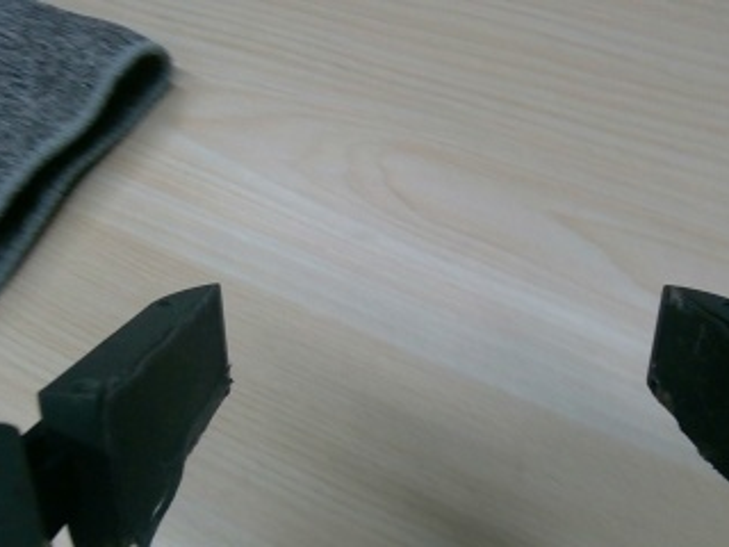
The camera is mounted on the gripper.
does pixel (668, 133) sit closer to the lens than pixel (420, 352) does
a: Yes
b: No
b: No

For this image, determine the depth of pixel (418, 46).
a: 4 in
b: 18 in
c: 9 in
c: 9 in

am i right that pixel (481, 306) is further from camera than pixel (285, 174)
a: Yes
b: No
b: No

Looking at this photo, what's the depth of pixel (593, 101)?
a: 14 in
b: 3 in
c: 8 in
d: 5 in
c: 8 in

